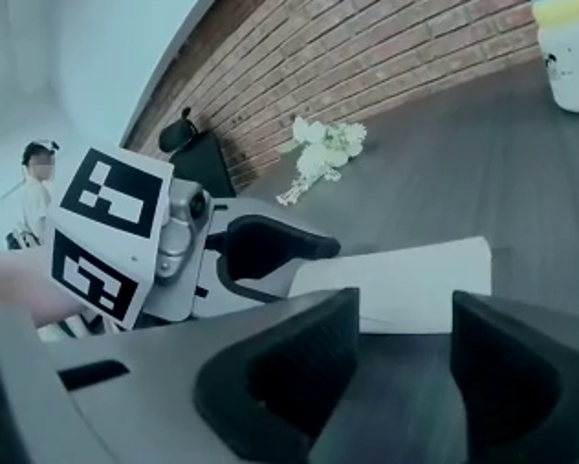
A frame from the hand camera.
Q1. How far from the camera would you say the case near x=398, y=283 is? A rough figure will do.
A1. Close to 0.18 m.

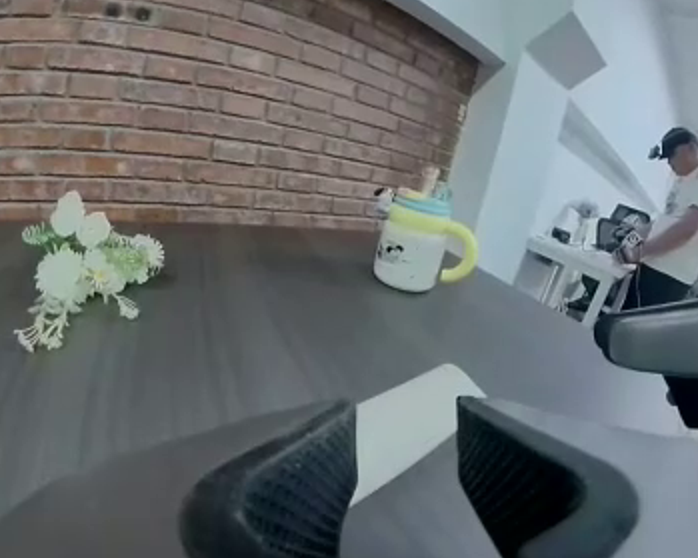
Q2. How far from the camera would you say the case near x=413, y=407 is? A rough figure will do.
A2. Close to 0.23 m.

